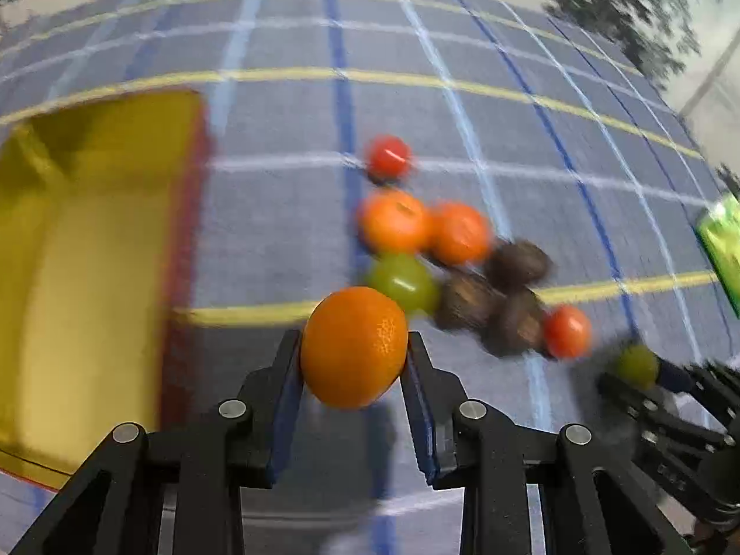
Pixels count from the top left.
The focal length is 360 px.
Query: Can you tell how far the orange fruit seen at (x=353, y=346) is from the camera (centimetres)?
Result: Around 9.8 centimetres.
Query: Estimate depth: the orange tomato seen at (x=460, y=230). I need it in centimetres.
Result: Around 19.6 centimetres.
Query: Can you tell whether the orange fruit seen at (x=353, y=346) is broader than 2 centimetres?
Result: Yes.
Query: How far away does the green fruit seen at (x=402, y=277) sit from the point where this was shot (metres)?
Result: Around 0.172 metres.
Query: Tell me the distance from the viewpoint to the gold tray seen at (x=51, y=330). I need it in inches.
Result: Around 6.3 inches.
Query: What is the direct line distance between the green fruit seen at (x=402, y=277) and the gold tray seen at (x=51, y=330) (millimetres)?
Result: Around 213 millimetres.
